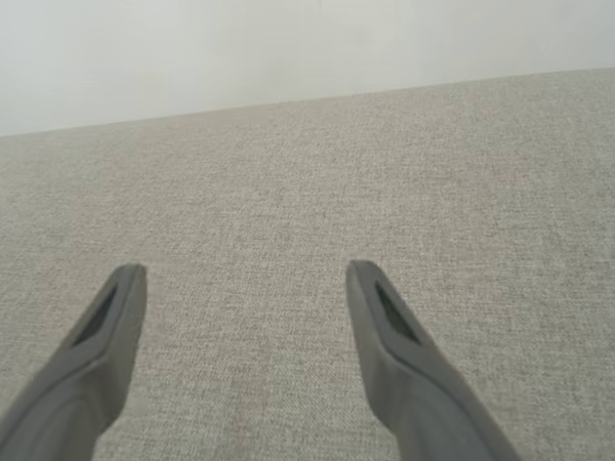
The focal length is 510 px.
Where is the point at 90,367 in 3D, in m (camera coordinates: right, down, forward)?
(-0.036, 0.023, 0.080)

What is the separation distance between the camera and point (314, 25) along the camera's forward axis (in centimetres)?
52.2

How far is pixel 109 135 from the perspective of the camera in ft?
1.268

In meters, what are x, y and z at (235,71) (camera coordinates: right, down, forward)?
(-0.080, -0.175, 0.562)

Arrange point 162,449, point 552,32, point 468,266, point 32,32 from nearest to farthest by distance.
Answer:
point 162,449, point 468,266, point 552,32, point 32,32

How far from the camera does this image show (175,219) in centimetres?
24.6

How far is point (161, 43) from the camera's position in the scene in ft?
1.841

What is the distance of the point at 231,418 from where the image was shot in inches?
6.05

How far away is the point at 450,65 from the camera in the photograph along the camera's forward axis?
1.700 feet

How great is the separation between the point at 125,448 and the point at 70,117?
585mm

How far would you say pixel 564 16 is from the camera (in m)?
0.477

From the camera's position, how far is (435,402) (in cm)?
7.8

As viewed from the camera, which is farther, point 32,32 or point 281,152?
point 32,32

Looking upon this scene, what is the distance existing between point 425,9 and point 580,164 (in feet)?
1.053

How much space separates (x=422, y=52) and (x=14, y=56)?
1.582ft

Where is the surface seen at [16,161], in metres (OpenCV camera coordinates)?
(-0.223, -0.054, 0.372)

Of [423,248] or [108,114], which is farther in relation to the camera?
[108,114]

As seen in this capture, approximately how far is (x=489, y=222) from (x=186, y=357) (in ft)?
0.421

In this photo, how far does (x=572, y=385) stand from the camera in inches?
5.73

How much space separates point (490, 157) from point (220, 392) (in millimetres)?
168

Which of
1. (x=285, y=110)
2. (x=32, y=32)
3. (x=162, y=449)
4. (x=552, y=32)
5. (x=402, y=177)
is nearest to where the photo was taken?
(x=162, y=449)

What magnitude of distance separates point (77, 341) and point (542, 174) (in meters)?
0.206

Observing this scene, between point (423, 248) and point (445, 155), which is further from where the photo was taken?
point (445, 155)
